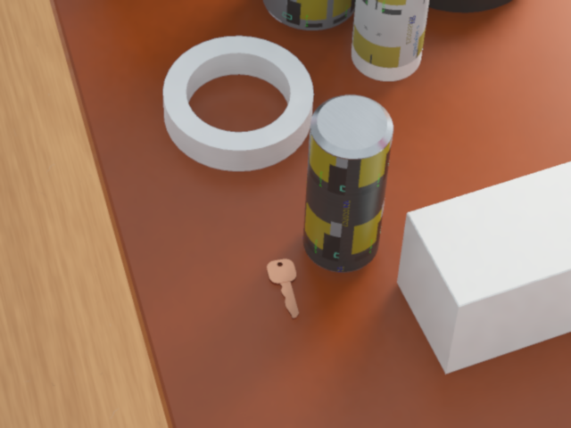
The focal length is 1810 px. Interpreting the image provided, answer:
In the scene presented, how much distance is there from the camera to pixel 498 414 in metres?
1.185

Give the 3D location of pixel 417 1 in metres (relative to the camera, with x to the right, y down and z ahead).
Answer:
(0.095, -0.152, 1.293)

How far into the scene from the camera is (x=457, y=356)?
3.899ft

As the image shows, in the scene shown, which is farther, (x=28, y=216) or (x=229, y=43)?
(x=28, y=216)

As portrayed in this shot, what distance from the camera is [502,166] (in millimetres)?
1310

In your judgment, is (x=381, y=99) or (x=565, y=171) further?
(x=381, y=99)

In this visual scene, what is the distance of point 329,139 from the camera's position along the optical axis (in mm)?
1147

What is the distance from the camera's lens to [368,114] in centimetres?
116.0

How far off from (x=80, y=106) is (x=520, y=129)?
32.7cm

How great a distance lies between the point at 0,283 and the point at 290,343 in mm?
1190

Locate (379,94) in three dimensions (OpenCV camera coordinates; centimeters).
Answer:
(7.0, -8.9, 134.7)

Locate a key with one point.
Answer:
(285, 280)

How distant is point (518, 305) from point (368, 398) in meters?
0.116

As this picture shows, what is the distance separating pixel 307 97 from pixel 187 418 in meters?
0.268

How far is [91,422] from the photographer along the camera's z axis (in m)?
2.225

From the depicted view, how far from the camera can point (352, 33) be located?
4.537ft

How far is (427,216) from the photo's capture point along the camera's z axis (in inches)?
46.41

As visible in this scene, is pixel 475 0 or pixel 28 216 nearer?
pixel 475 0
